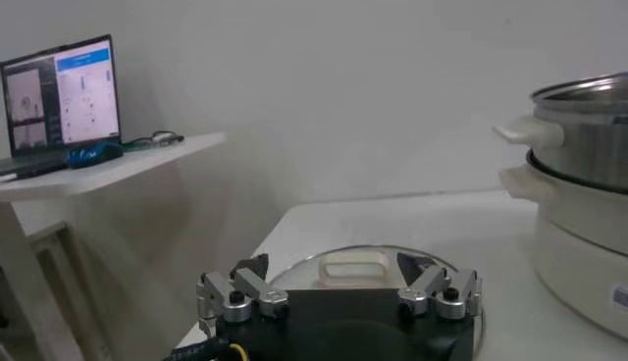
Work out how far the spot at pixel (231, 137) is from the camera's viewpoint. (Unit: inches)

31.2 in

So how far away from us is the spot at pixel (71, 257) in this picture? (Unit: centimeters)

105.0 cm

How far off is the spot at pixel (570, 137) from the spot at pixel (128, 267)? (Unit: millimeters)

1129 mm

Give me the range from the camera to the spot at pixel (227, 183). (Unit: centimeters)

83.3 cm

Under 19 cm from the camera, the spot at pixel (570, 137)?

No

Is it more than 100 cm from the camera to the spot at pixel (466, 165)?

No

